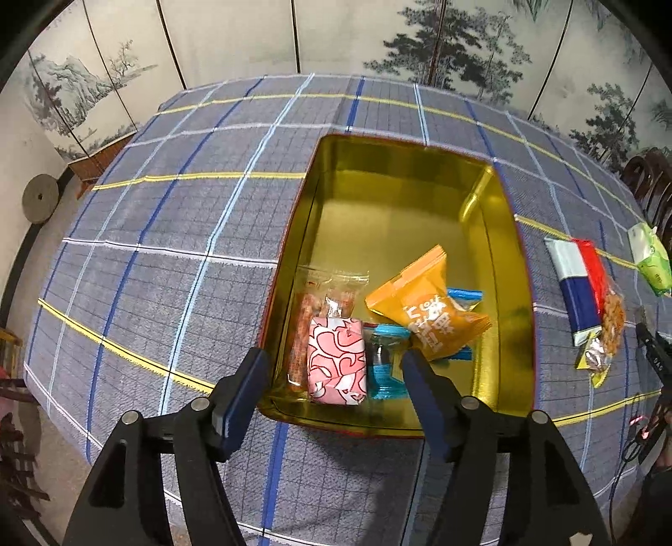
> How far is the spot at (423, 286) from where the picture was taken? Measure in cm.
16.1 cm
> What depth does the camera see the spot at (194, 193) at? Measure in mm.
252 mm
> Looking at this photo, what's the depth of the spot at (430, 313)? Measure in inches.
5.9 in
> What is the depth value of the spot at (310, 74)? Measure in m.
0.396 m
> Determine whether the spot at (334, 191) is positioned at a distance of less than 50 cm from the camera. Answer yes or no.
yes
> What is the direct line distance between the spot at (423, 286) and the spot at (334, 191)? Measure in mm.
139 mm
